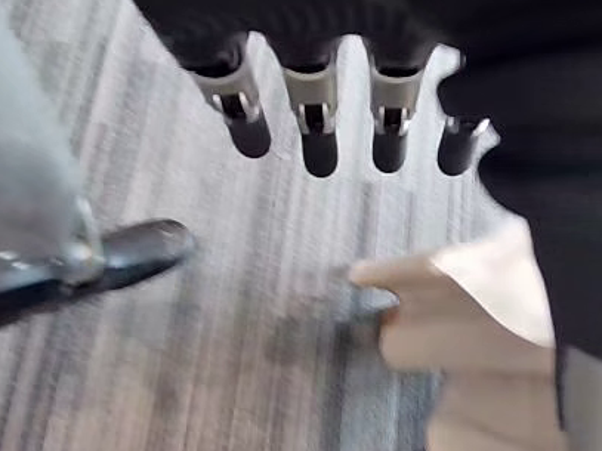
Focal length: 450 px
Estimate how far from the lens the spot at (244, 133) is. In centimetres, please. 15.6 centimeters
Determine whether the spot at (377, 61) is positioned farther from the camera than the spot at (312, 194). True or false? false
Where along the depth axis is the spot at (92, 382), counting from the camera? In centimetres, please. 48.1 centimeters
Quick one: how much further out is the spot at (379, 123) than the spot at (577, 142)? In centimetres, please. 10.9 centimeters
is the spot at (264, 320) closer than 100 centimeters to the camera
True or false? true
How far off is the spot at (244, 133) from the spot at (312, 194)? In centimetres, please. 42.6 centimeters
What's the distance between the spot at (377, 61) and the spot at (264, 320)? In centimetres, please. 45.2 centimeters
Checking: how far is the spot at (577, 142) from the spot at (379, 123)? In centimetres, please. 11.2 centimeters
